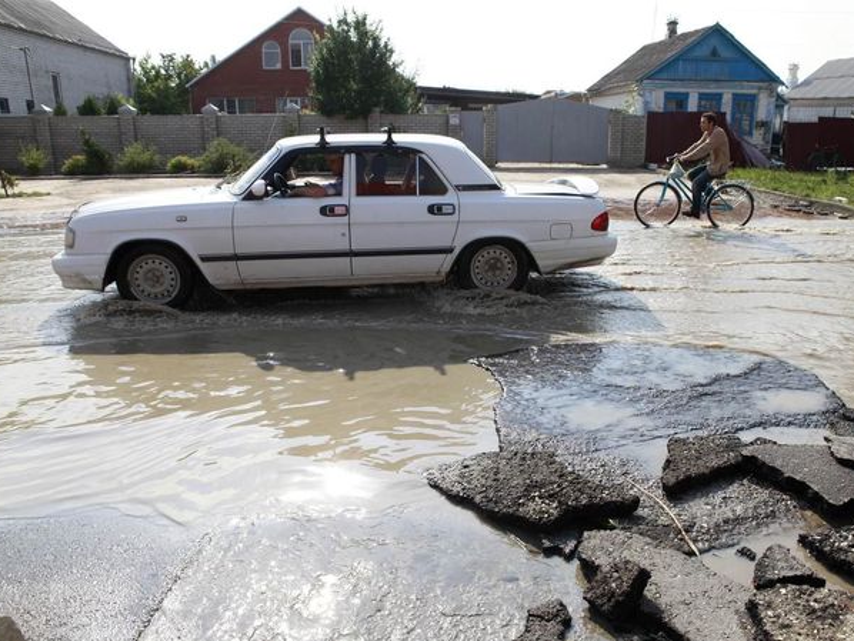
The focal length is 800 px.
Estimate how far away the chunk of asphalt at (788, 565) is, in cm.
321.1
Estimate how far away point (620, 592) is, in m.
3.053
